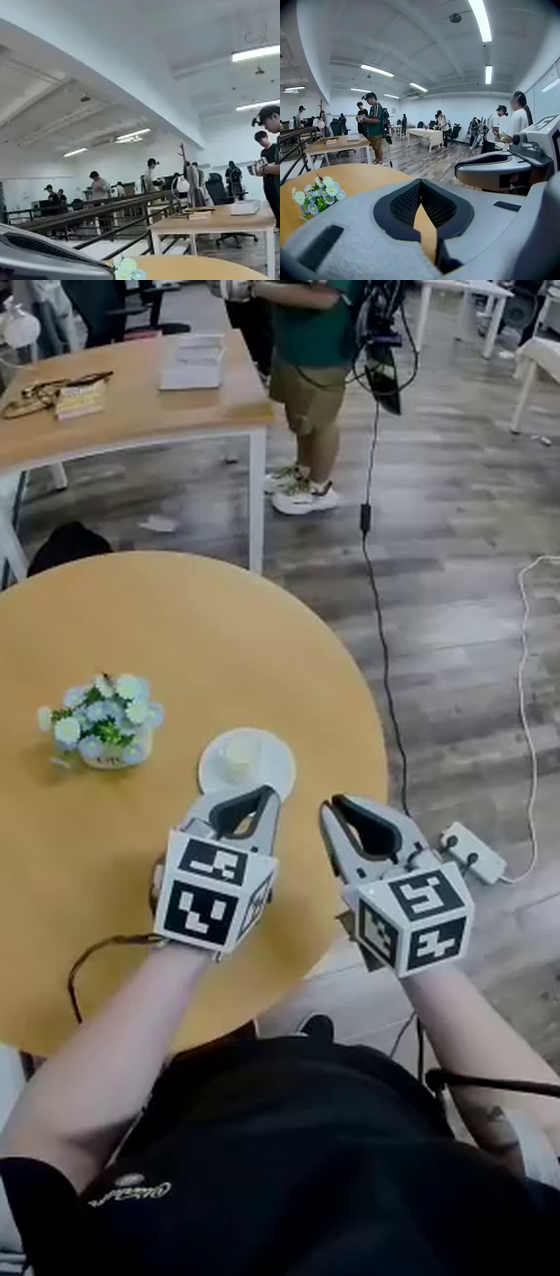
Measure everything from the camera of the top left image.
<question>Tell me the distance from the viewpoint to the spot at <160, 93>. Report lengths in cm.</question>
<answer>345.9</answer>
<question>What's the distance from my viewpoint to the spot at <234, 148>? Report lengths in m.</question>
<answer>5.464</answer>
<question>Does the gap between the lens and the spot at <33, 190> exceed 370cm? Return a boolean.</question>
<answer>True</answer>
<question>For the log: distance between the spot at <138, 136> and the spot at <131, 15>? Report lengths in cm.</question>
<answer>376.1</answer>
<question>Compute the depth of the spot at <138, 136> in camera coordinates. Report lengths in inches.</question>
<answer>241.8</answer>
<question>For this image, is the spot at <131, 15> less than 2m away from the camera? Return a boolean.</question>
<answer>False</answer>
